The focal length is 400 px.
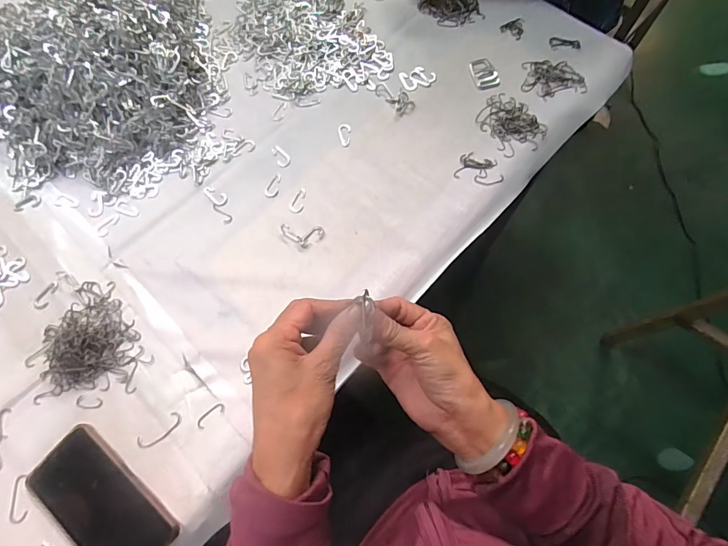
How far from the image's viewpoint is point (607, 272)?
1234mm

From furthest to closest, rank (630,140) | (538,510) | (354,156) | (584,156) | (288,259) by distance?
(584,156) > (630,140) > (354,156) > (288,259) > (538,510)

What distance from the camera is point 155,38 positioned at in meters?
0.567

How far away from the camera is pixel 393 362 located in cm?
33.8

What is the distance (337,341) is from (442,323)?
98mm

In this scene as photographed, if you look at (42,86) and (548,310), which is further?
(548,310)

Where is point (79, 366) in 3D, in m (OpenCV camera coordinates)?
(-0.332, 0.110, 0.468)

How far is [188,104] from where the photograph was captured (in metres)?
0.592

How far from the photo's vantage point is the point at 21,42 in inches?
21.54

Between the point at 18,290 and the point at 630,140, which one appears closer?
the point at 18,290

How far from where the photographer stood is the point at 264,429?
25.4cm

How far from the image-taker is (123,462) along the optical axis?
43.6 centimetres

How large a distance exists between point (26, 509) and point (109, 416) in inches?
4.53

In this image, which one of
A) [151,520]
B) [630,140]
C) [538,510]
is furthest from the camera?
[630,140]

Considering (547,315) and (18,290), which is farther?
(547,315)

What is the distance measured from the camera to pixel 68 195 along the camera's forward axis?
565mm

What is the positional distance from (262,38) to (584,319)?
115.1 centimetres

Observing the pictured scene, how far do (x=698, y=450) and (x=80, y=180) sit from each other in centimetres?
157.8

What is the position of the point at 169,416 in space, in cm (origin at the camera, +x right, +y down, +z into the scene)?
(-22.1, 16.3, 45.6)

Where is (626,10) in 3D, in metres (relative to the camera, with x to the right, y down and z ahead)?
(0.734, -0.734, 1.105)

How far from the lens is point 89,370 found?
18.52 inches

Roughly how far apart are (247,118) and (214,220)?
176 mm

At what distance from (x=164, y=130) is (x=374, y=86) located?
31.7 centimetres
